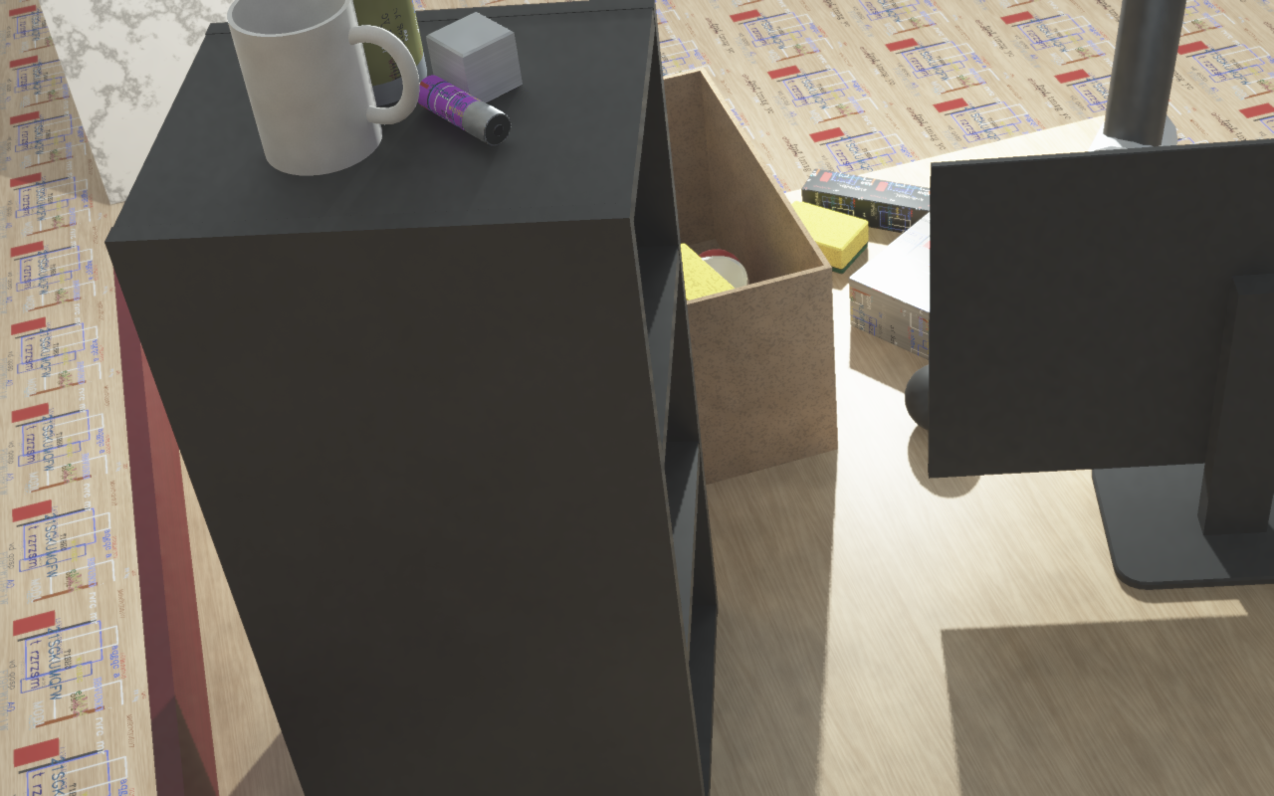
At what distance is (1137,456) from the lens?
1.570m

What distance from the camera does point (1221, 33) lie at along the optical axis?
11.733 feet

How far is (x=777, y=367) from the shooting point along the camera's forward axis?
5.429 ft

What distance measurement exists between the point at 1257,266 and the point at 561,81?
24.56 inches

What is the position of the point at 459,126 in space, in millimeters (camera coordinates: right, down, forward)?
(-109, -166, 1100)

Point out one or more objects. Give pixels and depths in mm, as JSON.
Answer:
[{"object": "mug", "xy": [315, 82], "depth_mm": 1047}, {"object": "box", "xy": [868, 199], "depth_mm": 1987}]

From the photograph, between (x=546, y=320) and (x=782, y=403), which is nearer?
(x=546, y=320)

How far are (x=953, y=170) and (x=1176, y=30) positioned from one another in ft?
1.382

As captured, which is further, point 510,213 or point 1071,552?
point 1071,552

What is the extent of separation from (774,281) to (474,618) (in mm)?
488

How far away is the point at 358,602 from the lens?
1248mm

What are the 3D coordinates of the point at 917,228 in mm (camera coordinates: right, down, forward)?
(296, -179, 1894)

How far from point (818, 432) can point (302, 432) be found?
694mm

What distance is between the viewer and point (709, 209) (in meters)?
1.991

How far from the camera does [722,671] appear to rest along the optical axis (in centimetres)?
154.5

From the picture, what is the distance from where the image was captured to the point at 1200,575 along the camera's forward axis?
155.9 cm

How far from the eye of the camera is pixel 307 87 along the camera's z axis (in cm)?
104.7
